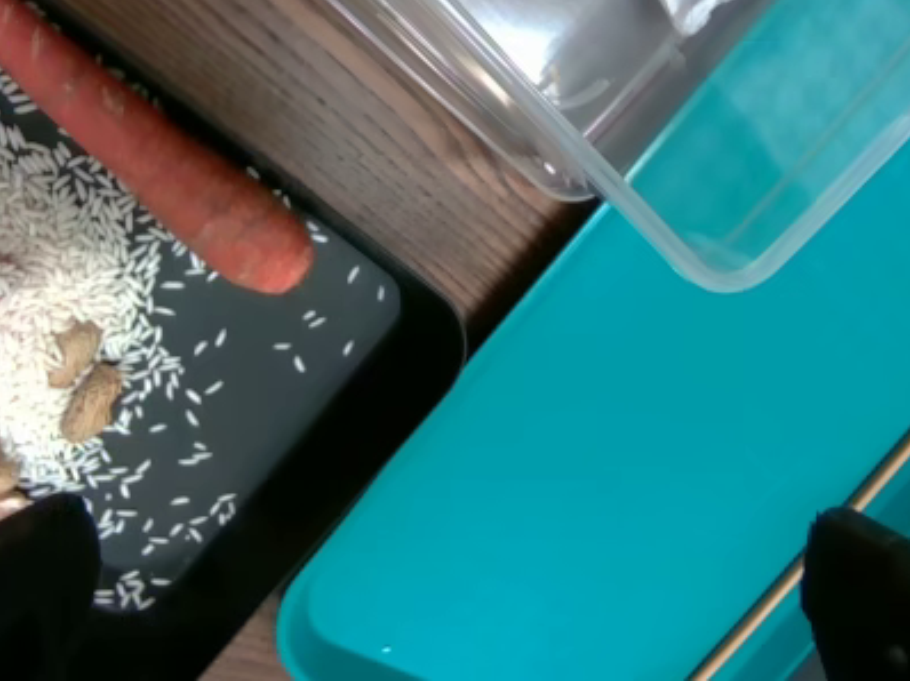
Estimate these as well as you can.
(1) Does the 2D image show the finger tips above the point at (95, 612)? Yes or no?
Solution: Yes.
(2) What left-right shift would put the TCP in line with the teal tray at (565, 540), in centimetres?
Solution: Centering the tool tip on the teal tray at (565, 540) calls for a sideways translation of 5.2 centimetres right.
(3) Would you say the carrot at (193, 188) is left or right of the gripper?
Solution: To center on the carrot at (193, 188), the arm must translate left.
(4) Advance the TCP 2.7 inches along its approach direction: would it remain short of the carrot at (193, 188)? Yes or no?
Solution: Yes
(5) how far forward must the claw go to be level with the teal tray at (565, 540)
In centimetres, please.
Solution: Counting only the direction the gripper points, the teal tray at (565, 540) is ahead of the jaw tips by 18.1 centimetres.
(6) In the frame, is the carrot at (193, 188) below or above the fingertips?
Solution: In the frame, the carrot at (193, 188) is above the fingertips.
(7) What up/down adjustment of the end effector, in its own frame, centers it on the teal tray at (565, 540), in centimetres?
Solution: The up/down offset of the teal tray at (565, 540) from the tool axis, in the tool frame, is 18.9 centimetres down.
